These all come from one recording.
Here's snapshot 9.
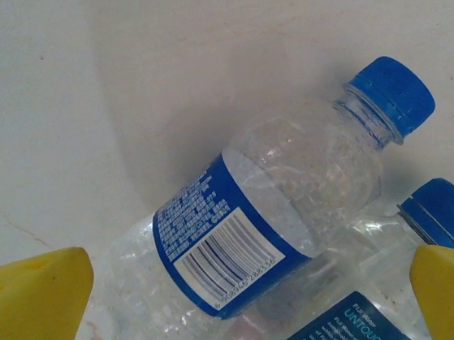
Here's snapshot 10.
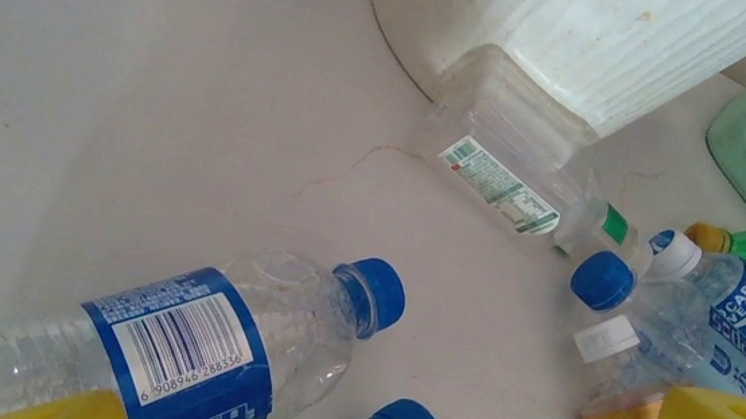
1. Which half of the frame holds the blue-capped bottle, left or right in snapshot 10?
left
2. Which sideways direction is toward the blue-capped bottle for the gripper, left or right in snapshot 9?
right
